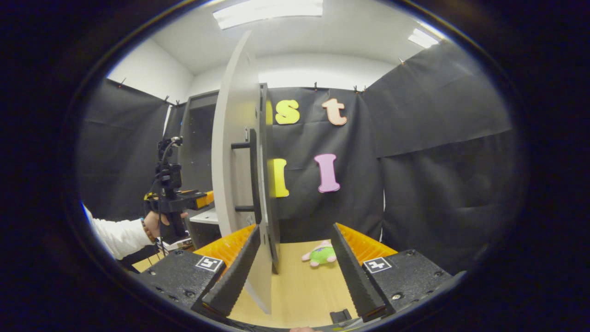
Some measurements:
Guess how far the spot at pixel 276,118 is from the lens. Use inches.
43.2 inches.
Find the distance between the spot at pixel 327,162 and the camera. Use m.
1.025 metres.
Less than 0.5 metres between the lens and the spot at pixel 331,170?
No.
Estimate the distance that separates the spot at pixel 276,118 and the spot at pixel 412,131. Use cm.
96.7 centimetres.
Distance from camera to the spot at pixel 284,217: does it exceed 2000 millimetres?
No.
